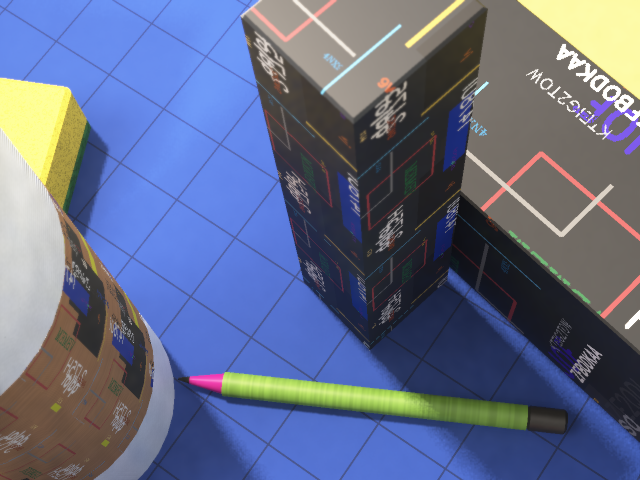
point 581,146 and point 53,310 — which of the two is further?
point 581,146

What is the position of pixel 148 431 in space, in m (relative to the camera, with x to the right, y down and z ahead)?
(-0.062, 0.069, 0.403)

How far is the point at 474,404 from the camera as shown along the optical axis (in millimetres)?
417

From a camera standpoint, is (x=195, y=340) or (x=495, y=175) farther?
(x=195, y=340)

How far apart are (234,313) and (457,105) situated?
180 millimetres

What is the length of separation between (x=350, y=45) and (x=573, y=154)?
5.74 inches

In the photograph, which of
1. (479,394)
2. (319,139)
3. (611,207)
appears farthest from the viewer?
(479,394)

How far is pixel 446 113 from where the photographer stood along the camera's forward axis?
0.947ft

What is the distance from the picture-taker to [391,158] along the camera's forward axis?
283 mm

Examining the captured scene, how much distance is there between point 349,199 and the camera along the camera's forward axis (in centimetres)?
29.6

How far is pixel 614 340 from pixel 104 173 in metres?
0.22

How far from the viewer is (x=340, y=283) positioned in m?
0.39

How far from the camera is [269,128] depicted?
31.2cm

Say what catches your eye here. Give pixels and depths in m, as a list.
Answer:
- box [369,142]: 0.263 m

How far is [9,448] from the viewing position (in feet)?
1.02

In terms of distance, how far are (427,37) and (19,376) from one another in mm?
130

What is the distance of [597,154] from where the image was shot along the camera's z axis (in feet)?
1.23

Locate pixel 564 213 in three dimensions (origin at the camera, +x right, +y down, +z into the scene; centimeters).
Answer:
(8.0, -0.9, 36.8)
